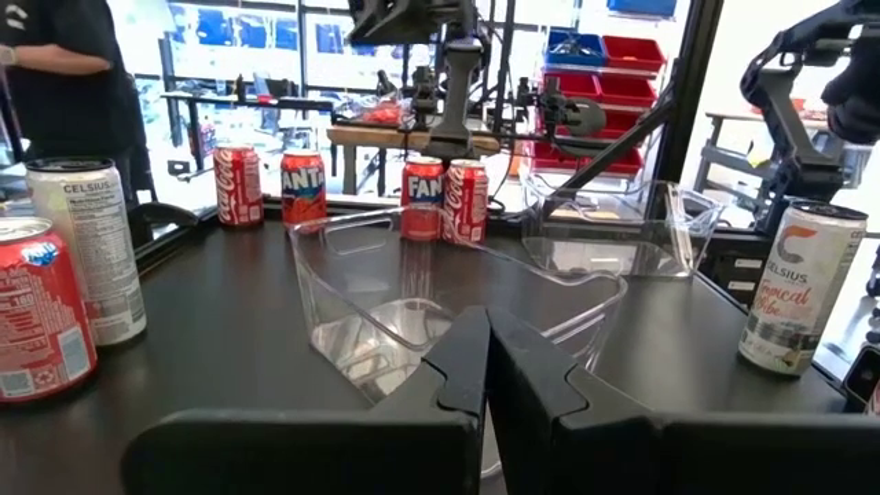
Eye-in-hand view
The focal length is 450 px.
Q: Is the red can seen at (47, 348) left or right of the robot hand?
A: Left.
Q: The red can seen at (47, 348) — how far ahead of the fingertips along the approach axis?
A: 0.171 m.
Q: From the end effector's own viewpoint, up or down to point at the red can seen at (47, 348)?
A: Down.
